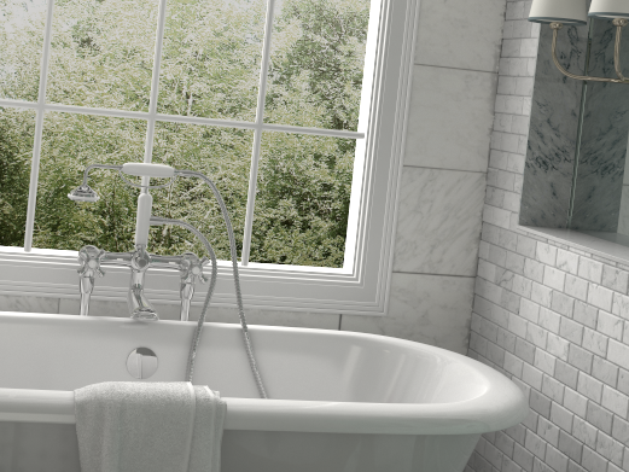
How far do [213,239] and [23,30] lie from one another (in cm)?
233

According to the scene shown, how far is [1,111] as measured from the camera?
27.3 ft

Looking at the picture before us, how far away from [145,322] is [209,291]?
23cm

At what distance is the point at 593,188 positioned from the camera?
3651 millimetres

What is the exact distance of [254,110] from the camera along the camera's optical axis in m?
8.90

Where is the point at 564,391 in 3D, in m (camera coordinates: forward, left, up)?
(3.43, -0.76, -0.47)

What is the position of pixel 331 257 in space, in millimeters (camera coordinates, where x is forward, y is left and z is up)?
(9302, -138, -180)

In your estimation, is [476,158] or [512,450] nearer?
[512,450]

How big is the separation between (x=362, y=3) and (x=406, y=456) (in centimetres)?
661

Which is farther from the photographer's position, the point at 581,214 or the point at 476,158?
the point at 476,158

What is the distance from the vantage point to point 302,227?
9.19m

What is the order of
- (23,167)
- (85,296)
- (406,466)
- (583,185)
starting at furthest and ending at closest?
1. (23,167)
2. (583,185)
3. (85,296)
4. (406,466)

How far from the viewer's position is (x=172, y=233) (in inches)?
349

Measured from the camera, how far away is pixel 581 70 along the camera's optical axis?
146 inches

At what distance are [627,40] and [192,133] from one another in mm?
5665

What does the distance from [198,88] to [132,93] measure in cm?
55

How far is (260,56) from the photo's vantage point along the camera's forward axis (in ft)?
29.0

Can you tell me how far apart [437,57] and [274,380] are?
1.29 metres

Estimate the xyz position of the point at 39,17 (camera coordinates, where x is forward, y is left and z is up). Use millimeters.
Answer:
(8281, 2197, 1737)

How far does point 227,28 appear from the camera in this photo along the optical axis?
873cm

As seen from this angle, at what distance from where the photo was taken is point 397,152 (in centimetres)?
387

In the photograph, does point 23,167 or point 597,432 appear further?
point 23,167

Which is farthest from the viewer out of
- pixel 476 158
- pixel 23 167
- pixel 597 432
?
pixel 23 167
